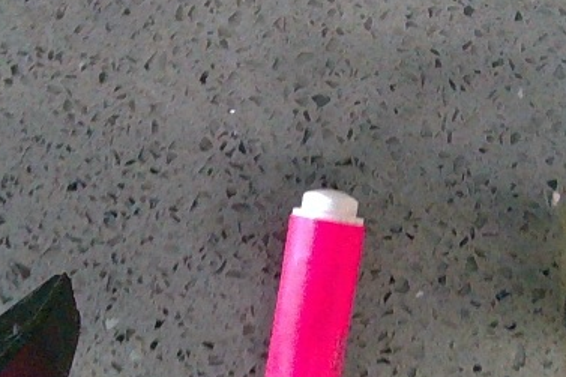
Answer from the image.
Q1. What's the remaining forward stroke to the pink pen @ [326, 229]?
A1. 1.9 centimetres

